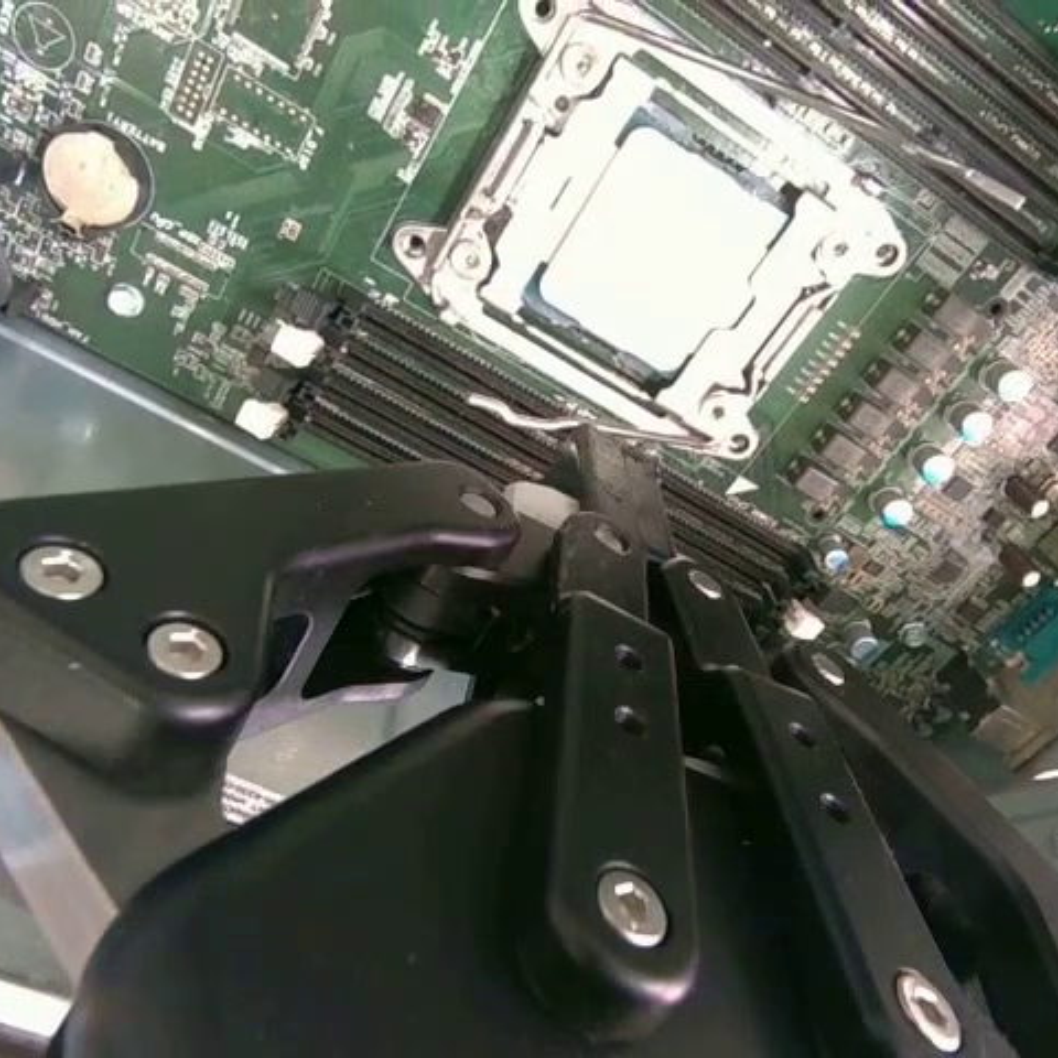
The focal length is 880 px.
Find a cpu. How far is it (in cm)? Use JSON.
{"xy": [660, 247], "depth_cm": 19.5}
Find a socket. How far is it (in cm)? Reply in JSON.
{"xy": [499, 168], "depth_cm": 19.0}
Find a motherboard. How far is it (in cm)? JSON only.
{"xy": [190, 87], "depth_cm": 18.6}
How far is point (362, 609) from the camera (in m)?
0.112
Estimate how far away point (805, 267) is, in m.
0.203
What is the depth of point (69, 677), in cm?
6.7
